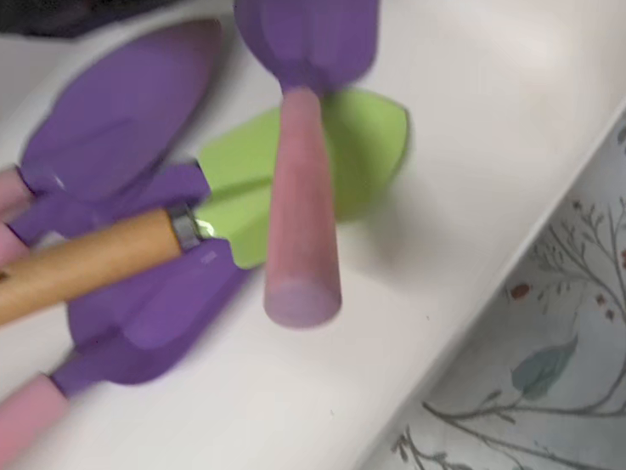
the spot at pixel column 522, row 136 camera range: 250 mm
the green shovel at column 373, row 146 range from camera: 261 mm
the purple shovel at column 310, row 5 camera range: 272 mm
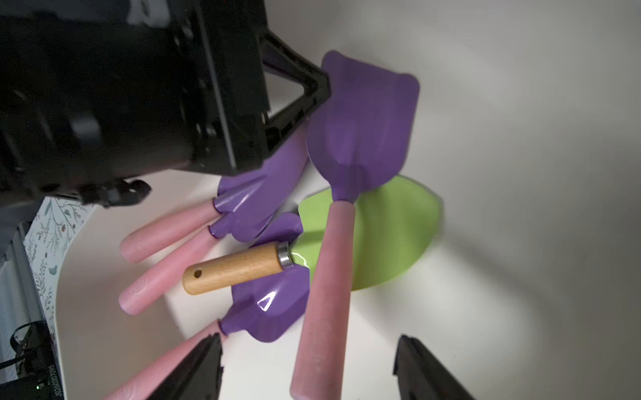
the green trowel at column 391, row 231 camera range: 173 mm
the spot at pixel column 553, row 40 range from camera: 155 mm
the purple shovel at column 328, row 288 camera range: 138 mm
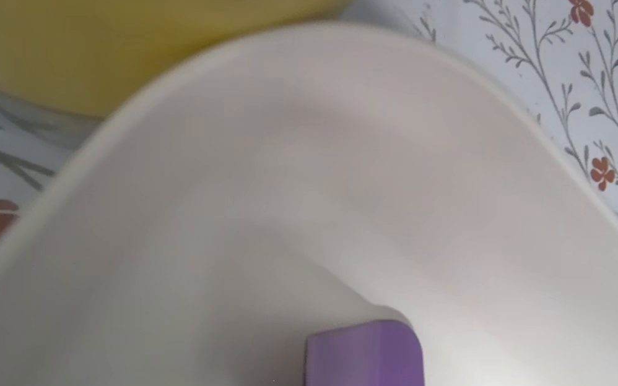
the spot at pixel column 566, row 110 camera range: 196 mm
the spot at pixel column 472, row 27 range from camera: 182 mm
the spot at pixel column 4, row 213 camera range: 109 mm
